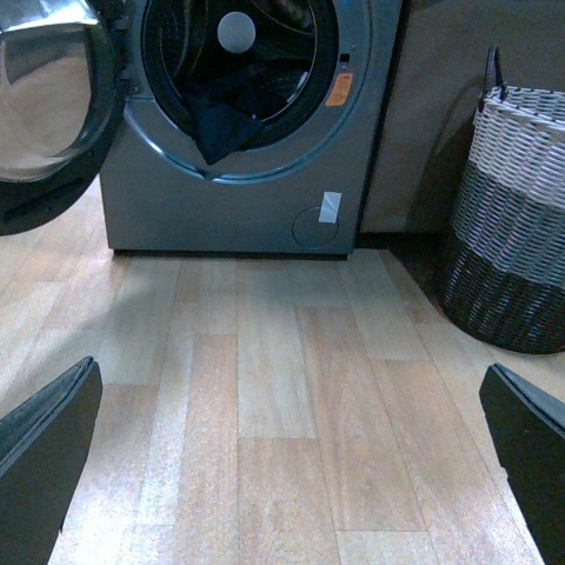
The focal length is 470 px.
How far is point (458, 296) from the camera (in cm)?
102.3
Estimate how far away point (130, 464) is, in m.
0.695
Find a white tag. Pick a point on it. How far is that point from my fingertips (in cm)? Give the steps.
Where the fingertips would meet: at (290, 374), depth ≈ 10.2 cm
White tag: at (331, 200), depth ≈ 111.8 cm
Ahead = object depth - fingertip depth = 111.8 - 10.2 = 101.6 cm
Right of the fingertips ≈ 20.0 cm
Down from the fingertips ≈ -22.9 cm
Distance = √(ahead² + right² + down²) = √(101.6² + 20.0² + (-22.9)²) = 106.1 cm
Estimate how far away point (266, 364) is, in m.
0.894
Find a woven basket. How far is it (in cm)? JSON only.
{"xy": [530, 273], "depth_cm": 87.2}
